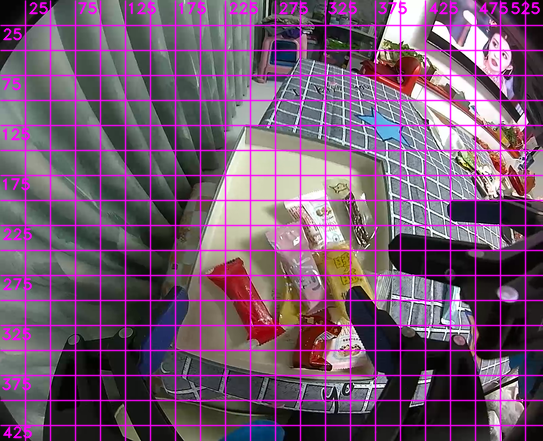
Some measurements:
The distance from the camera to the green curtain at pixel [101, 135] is 26.8 cm.
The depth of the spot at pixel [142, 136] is 38.9 cm.
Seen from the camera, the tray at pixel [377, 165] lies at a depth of 25.9 cm.
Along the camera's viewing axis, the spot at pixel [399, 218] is 25.7 cm out.
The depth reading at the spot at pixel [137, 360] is 5.5 cm.
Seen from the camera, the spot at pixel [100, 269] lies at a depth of 37.3 cm.
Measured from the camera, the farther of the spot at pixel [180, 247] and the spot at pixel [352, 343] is the spot at pixel [180, 247].
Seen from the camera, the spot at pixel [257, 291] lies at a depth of 19.9 cm.
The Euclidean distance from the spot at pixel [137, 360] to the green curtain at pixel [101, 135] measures 40.6 cm.
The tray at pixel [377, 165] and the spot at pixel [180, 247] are 62.5 cm apart.
